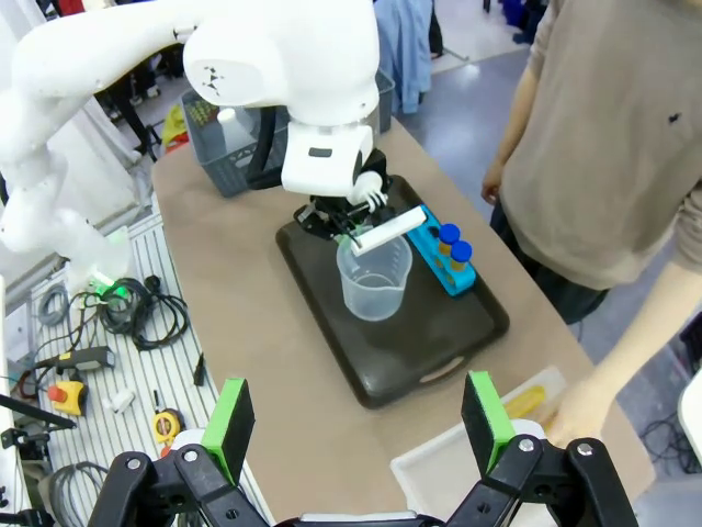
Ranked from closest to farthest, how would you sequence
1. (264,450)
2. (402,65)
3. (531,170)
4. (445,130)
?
(264,450)
(531,170)
(402,65)
(445,130)

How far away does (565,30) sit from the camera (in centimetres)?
45.5

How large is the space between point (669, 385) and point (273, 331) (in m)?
1.70

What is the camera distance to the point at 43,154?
23.18 inches

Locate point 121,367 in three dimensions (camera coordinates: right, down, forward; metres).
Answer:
(-0.562, 0.235, 0.842)

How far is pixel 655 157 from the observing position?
1.330 ft

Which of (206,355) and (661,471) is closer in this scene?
(206,355)

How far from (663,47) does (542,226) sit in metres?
0.41

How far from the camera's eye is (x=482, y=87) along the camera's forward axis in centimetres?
229.8

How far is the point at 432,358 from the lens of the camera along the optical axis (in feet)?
2.10

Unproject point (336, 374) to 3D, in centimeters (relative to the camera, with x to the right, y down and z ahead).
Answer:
(-2.6, 17.4, 65.2)

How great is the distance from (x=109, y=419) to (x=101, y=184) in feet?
4.99

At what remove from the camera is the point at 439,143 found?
209.3 centimetres

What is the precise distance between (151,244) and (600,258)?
1.06m

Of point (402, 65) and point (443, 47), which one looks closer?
point (402, 65)

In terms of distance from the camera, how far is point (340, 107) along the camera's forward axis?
320 millimetres

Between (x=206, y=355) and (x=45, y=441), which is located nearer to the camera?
(x=206, y=355)

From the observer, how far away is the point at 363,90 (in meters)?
0.32

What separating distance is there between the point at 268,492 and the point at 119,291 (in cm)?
64.7

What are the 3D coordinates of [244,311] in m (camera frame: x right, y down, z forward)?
(-0.201, 0.076, 0.725)

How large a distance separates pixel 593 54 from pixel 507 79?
2.27m

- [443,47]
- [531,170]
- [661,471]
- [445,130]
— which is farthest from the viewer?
[443,47]

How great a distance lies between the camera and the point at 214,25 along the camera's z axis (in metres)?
0.27
